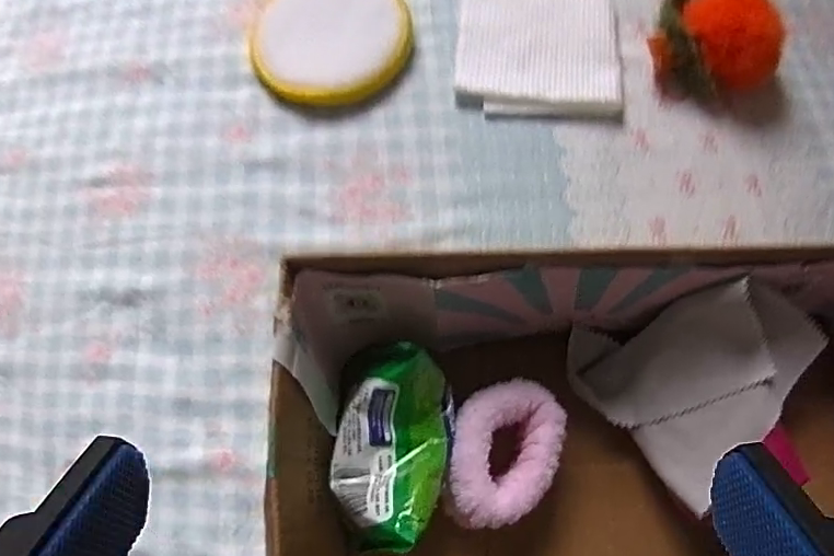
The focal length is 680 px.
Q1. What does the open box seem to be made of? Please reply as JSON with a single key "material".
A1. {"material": "cardboard"}

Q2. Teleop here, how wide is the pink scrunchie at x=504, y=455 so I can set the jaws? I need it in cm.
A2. 5.1 cm

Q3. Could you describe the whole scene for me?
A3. An open box holds a shiny green and white packet, a fluffy pink ring and a grey cloth with zigzag edges. Behind it, a round white item with a yellow rim, a folded white ribbed cloth and a fuzzy orange ball lie on patterned fabric. Two dark blue gripper tips reach in from the bottom corners.

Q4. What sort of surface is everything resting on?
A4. Pastel patterned fabric with checks and pink flowers

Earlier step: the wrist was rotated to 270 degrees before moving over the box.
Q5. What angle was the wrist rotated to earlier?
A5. The wrist was rotated to 270 degrees.

